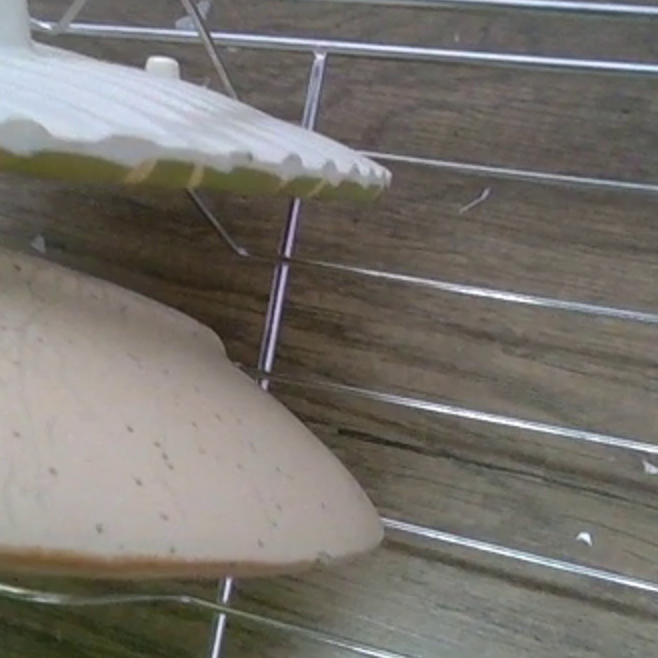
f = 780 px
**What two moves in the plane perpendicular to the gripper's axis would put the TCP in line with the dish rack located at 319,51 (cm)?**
0.6 to the right / 4.1 up

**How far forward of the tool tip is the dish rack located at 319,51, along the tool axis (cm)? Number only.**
17.3

